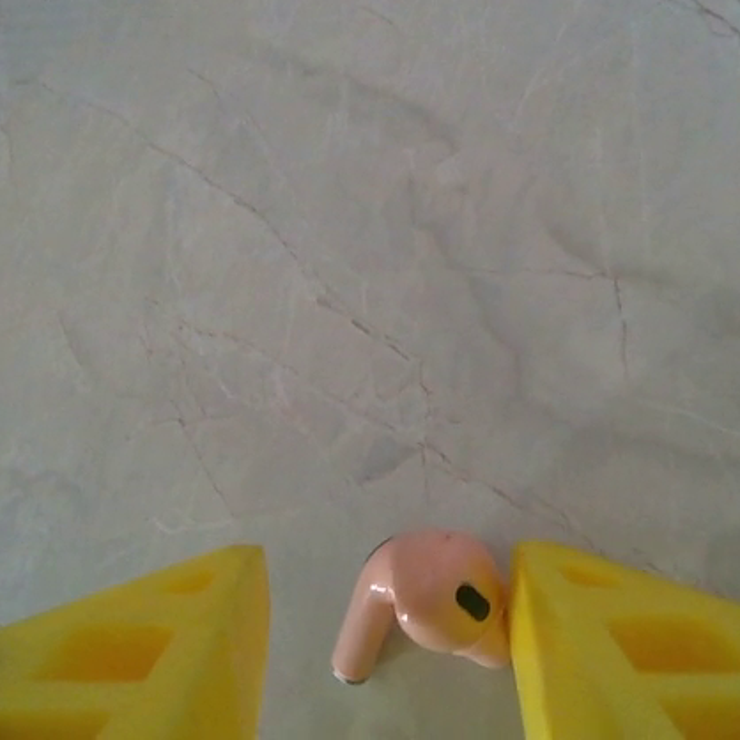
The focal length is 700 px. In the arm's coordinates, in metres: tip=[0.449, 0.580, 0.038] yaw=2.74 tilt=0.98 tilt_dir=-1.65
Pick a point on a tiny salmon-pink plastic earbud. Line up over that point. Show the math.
Tiny salmon-pink plastic earbud: at (436, 581)
Going straight down, the gripper lands at: (385, 579)
Gap right in the image ≈ 0.008 m
Gap up in the image ≈ -0.001 m
Image right, in the arm's axes = (cos(yaw), sin(yaw)) = (cos(2.74), sin(2.74)) = (-0.920, 0.391)
Image up, in the arm's axes = (-sin(yaw), cos(yaw)) = (-0.391, -0.920)
Move = gap right · image right + gap up · image up = 0.008 · (-0.920, 0.391) + (-0.001) · (-0.391, -0.920) = (-0.007, 0.004) m
Goal = tip + move = (0.449, 0.580) + (-0.007, 0.004) = (0.442, 0.584) m
Distance to move = √((-0.007)² + 0.004²) = 0.008 m
Already lined up (within 0.02 m)? 0.008 < 0.02, so yes
